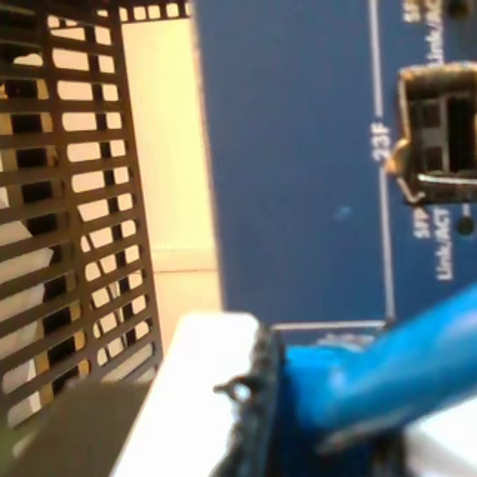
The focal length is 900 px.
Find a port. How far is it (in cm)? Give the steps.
Location: (443, 163)
Edge pixels: (434, 67), (446, 202)
Size in pixels = sqrt((446 - 434)^2 + (202 - 67)^2) = 136 px
Real size ≈ 1.6 cm
Distance = focal length * real size / size in pixels = 900 * 1.6 / 136 = 10.6 cm
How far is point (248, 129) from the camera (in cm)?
11.1
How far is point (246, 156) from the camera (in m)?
0.112
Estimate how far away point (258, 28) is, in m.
0.108
